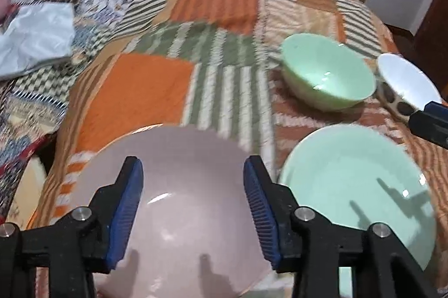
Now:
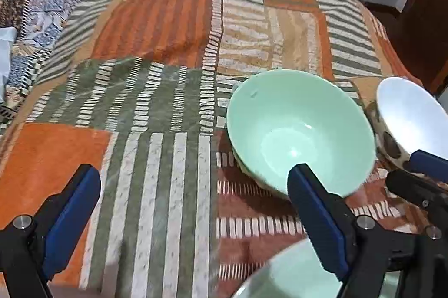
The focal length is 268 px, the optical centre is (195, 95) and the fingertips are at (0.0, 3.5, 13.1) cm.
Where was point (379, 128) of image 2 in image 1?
[380, 80]
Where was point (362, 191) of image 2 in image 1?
[368, 116]
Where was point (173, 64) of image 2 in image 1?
[233, 31]
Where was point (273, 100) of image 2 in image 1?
[307, 53]
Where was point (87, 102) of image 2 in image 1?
[172, 45]
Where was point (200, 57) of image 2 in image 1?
[252, 29]
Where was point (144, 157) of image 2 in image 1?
[221, 77]
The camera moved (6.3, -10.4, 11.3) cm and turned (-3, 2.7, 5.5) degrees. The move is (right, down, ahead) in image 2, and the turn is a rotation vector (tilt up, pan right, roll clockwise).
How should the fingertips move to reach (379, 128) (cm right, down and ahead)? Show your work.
In image 1: (380, 80)
Lens distortion: too large to triangulate
Estimated depth ~ 24.2 cm
Right of the camera ~ 20.4 cm
Down from the camera ~ 3.6 cm
From the fingertips = (right, down, depth) - fingertips = (20.4, 3.6, 24.2) - (0.0, 3.5, 13.1) = (20.4, 0.1, 11.1) cm
Would the fingertips close on that exact spot? no
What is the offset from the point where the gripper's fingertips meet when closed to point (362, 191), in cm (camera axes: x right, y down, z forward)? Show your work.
In image 1: (368, 116)
Lens distortion: too large to triangulate
Estimated depth ~ 21.2 cm
Right of the camera ~ 16.4 cm
Down from the camera ~ 9.3 cm
From the fingertips = (right, down, depth) - fingertips = (16.4, 9.3, 21.2) - (0.0, 3.5, 13.1) = (16.4, 5.8, 8.1) cm
Would the fingertips close on that exact spot? no
